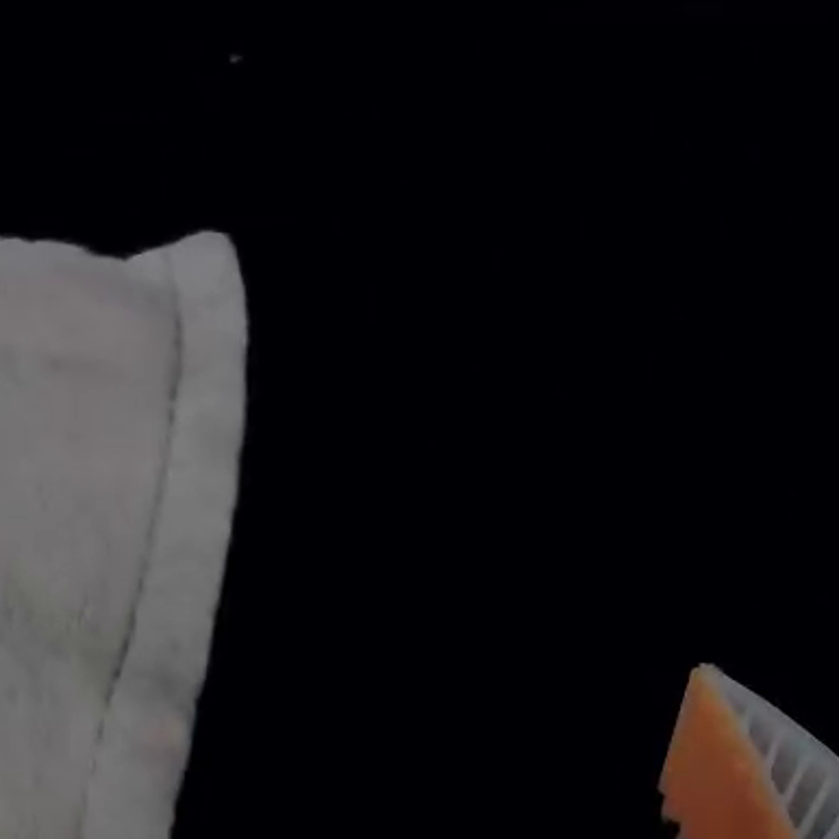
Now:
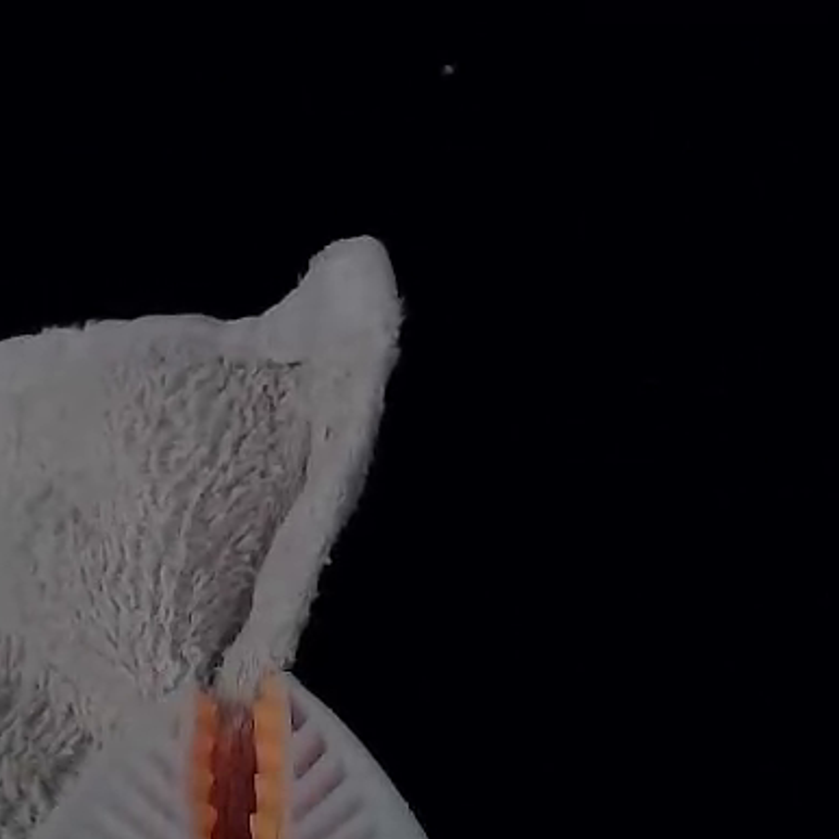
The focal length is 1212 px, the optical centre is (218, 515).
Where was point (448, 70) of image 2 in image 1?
[234, 60]
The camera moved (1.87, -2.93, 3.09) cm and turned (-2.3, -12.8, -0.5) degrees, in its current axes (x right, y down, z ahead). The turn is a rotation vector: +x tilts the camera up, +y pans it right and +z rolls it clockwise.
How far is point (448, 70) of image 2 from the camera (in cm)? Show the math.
In image 1: (234, 60)
Lens distortion: too large to triangulate
Depth by eye ≈ 23.0 cm
